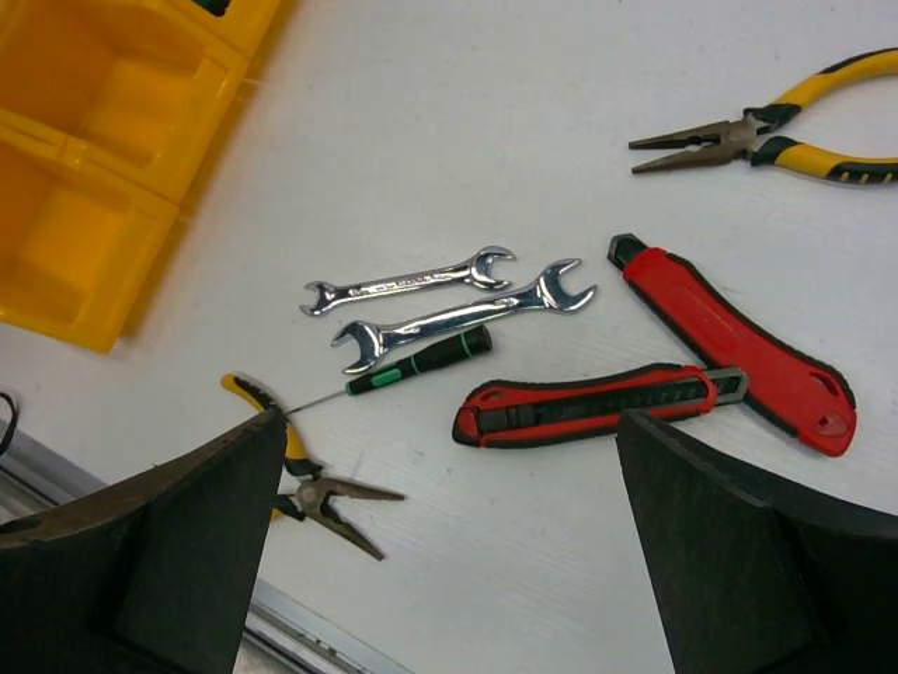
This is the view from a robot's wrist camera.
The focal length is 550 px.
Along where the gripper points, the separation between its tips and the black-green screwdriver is 13 cm.
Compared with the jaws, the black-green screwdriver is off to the left.
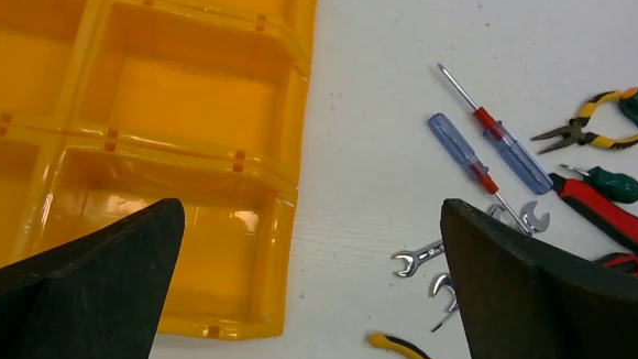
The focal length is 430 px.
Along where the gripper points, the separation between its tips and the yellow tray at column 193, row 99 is 21 cm.
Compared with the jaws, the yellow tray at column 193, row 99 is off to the left.
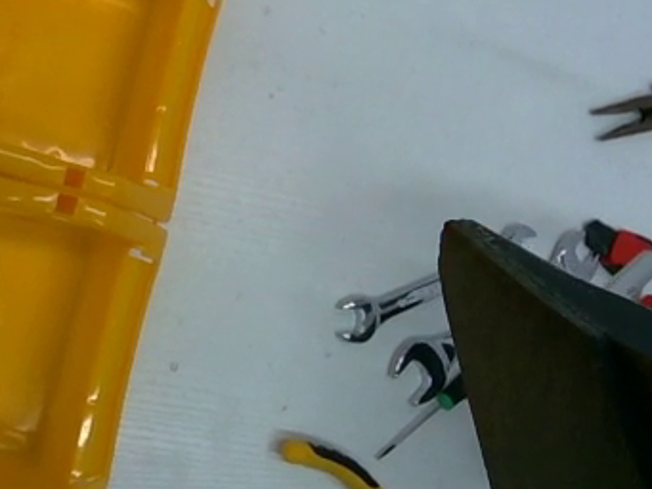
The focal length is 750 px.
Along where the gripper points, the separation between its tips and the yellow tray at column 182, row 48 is 16 cm.
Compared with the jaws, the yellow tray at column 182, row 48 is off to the left.
